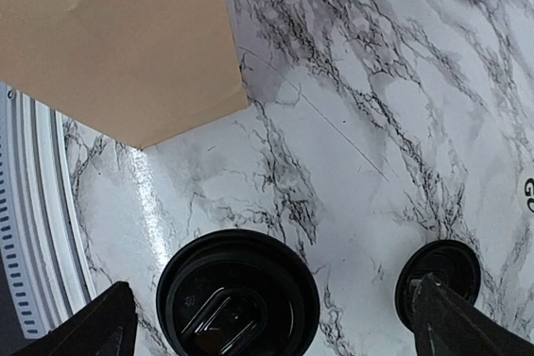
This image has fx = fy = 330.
Please give the horizontal and the vertical move that line up the jaws with the brown cardboard cup carrier at (104, 21).
(A) 69 mm to the left and 81 mm down (B) 69 mm to the right and 81 mm down (C) 69 mm to the right and 81 mm up (D) 69 mm to the left and 81 mm up
Answer: (D) 69 mm to the left and 81 mm up
how far to the black lid at (238, 301) from the fingertips
(A) 96 mm (B) 60 mm (C) 152 mm (D) 38 mm
Answer: (B) 60 mm
